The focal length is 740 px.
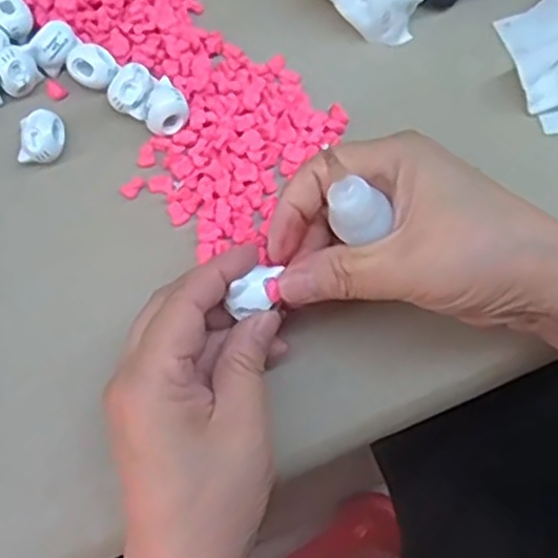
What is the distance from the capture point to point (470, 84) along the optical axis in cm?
40.8

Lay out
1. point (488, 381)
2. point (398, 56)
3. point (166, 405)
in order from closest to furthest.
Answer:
point (166, 405) → point (488, 381) → point (398, 56)

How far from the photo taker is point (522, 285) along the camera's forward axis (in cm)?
28.5

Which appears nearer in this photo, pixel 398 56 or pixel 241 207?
pixel 241 207

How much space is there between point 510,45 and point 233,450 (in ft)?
0.893

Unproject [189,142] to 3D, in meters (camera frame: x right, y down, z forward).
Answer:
(-0.044, -0.068, 0.362)

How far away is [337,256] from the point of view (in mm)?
291

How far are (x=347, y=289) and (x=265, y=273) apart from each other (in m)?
0.034

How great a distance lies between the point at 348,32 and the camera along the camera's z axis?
39.8cm

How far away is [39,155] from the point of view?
0.345m

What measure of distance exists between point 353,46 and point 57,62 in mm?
159

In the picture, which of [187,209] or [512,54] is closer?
[187,209]

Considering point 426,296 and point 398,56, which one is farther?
point 398,56

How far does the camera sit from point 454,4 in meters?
0.413

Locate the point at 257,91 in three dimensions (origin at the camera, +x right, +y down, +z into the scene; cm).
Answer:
(-1.1, -9.6, 37.4)

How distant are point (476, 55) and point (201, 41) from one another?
0.151m

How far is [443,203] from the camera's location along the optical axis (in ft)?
0.936

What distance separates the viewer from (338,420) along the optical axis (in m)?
0.336

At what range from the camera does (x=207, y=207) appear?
353mm

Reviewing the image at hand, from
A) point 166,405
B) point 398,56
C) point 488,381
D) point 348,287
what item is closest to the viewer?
point 166,405

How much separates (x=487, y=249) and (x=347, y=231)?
51mm

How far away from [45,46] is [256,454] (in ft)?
0.748

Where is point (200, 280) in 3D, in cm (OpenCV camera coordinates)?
(-3.0, 0.0, 28.2)
